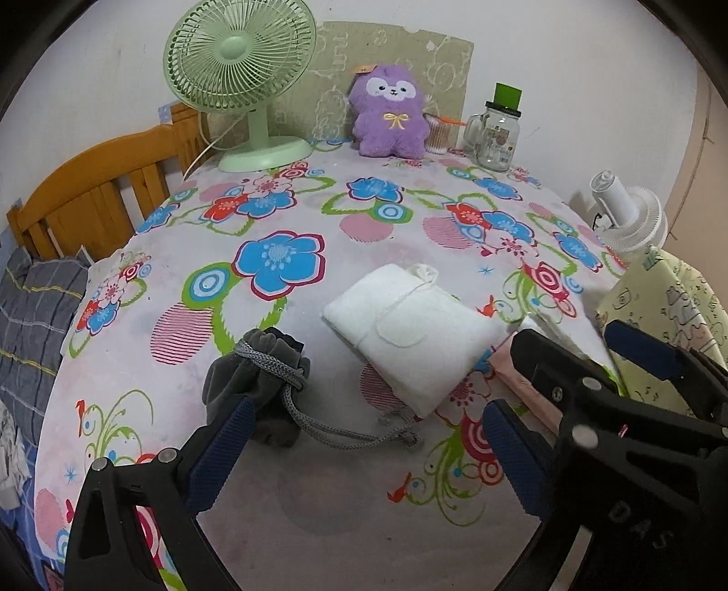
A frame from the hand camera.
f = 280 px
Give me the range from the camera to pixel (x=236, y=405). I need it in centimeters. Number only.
9.4
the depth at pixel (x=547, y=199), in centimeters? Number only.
40.2
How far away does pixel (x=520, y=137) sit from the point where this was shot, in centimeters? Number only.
51.6
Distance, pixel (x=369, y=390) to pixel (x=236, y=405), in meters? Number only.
0.081
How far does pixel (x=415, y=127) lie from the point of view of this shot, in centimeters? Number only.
40.1
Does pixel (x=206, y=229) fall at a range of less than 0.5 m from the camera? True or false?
True
